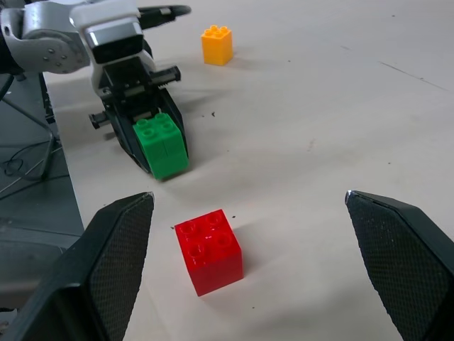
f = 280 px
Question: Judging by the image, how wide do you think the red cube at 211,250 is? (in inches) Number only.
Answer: 1.1

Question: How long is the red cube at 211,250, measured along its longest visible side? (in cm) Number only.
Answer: 4.4

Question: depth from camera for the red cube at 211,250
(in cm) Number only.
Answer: 14.8

